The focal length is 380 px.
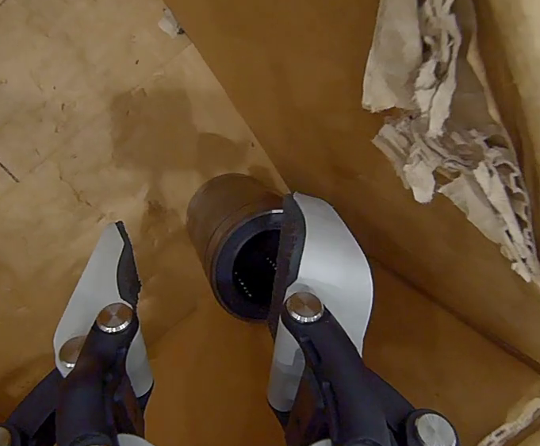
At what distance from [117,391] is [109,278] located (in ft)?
0.092

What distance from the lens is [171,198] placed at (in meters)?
0.208

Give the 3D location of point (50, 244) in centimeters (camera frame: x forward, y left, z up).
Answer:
(19.6, 11.9, -1.2)

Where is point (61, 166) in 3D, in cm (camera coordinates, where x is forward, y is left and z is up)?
(18.6, 10.8, 2.8)

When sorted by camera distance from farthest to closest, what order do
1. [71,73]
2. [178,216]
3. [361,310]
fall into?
[178,216]
[71,73]
[361,310]

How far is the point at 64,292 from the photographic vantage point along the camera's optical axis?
206 mm

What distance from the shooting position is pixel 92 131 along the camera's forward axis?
18.5 centimetres

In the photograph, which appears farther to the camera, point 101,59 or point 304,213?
point 101,59

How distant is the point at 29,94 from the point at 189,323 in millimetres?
147

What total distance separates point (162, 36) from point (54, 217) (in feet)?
0.355

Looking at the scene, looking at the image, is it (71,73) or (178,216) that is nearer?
(71,73)

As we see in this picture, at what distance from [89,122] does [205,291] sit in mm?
115

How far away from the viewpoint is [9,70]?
165mm

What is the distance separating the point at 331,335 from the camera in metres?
0.078

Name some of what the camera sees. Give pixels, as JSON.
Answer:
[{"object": "dark cylinder", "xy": [225, 204]}]

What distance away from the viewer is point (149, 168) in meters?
0.199

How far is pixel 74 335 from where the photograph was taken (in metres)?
0.080

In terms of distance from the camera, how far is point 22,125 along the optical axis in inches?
6.86
